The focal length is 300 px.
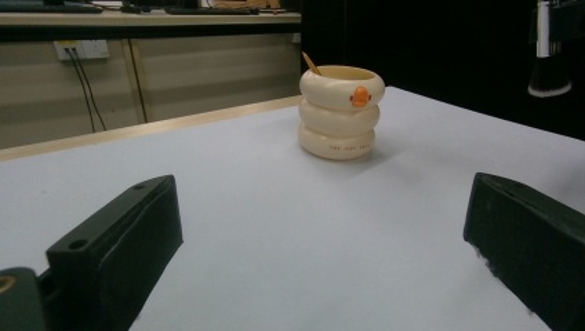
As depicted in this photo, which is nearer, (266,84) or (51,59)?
(51,59)

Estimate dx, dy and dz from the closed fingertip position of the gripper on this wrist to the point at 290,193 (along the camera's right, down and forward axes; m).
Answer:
(-0.012, 0.021, 0.196)

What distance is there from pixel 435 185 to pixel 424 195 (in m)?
0.028

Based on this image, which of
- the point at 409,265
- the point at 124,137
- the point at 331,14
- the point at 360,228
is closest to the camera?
the point at 409,265

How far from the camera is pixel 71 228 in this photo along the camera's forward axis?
25.1 cm

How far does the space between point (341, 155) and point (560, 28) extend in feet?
0.716

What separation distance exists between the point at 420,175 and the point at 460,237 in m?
0.103

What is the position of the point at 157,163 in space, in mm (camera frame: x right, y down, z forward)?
(-158, -3, 350)

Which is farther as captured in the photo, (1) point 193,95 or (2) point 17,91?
(1) point 193,95

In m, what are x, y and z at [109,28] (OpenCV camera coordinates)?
(-0.566, -0.427, 0.919)

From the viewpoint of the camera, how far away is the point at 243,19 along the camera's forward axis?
4.217 ft

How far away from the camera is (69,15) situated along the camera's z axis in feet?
3.634

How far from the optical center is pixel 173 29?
1047 mm

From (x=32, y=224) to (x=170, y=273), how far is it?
0.465 feet

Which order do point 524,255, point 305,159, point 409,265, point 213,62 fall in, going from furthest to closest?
point 213,62 > point 305,159 > point 409,265 > point 524,255

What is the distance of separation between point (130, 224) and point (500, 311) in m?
0.238

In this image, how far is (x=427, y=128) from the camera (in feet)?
1.581

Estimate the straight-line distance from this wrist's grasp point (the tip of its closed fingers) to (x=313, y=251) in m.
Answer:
0.142

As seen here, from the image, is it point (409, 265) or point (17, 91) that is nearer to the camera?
point (409, 265)

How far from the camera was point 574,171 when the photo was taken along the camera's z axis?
37.4 cm

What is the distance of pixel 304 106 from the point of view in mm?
367

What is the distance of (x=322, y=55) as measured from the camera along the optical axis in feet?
4.932

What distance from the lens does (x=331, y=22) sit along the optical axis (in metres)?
1.430

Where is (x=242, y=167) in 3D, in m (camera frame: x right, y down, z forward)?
(-0.059, 0.002, 0.351)

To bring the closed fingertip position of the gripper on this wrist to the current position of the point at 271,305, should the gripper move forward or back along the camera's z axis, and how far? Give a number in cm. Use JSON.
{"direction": "forward", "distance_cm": 8.4}

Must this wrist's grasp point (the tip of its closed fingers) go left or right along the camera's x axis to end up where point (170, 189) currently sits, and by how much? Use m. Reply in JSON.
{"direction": "left", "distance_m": 0.044}

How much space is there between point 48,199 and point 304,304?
0.860 feet
